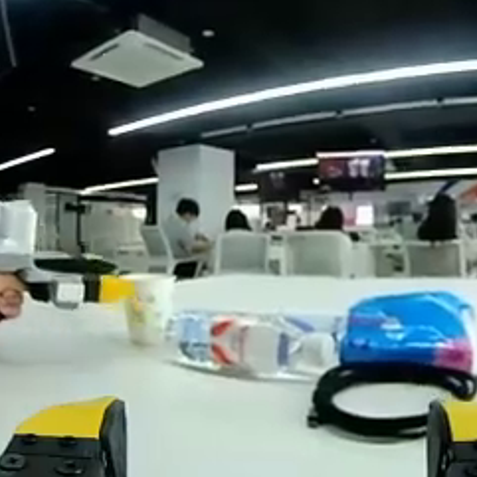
Which side of the blue soft packet at (424, 329), right or left, should a spoon go if it must sit between the blue soft packet at (424, 329) and the cup in the picture?
left
Is pulling the cup to the right in the photo a way to move it away from the blue soft packet at (424, 329)?
no
